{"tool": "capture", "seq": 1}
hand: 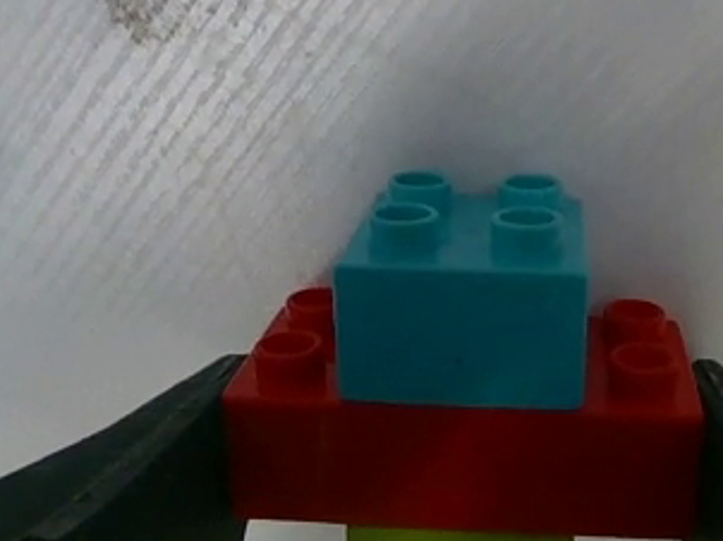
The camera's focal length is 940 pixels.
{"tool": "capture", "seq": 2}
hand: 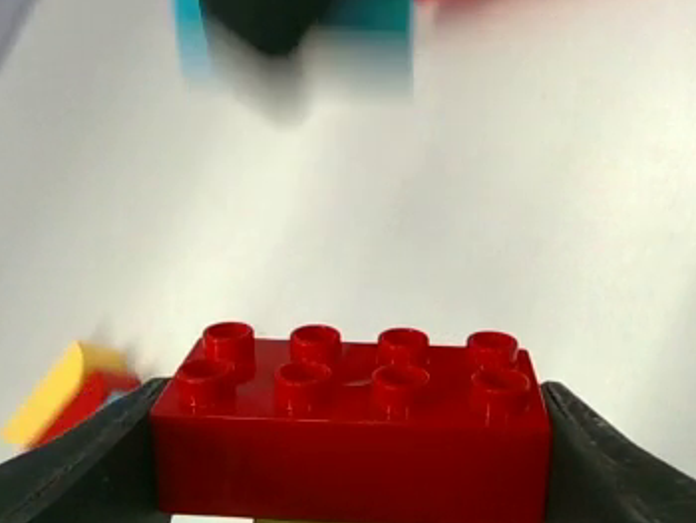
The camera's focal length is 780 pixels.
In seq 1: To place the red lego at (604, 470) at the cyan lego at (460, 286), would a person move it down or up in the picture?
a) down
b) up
b
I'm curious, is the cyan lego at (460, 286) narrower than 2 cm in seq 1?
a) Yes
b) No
b
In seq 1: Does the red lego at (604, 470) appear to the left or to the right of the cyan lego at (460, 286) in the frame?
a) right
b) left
a
